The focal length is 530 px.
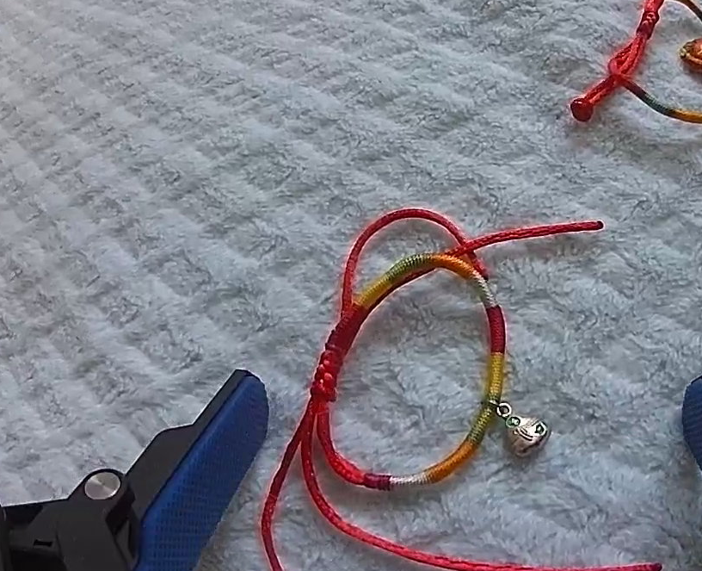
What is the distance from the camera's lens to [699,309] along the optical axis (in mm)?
106

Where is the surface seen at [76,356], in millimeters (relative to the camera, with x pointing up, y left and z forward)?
(-22, 80, 136)

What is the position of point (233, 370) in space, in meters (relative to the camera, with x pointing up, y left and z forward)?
(-0.021, 0.029, 0.125)

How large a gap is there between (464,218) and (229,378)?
6.9 centimetres

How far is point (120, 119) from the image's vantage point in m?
0.17

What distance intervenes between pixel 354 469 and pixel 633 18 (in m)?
0.17

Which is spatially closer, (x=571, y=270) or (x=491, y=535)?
(x=491, y=535)

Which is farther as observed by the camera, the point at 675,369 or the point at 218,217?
the point at 218,217

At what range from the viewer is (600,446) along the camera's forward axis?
0.10 meters

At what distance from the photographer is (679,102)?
5.13 inches

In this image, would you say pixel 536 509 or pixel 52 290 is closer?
pixel 536 509

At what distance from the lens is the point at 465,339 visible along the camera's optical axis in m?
0.12

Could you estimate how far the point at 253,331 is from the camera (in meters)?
0.13

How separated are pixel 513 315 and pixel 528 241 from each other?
0.066 feet

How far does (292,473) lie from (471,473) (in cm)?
3.9

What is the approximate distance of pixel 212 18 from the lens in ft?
0.62

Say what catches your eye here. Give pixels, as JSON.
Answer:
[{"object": "red cord bracelet", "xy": [426, 369]}]

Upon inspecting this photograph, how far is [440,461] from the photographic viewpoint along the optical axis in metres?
0.11
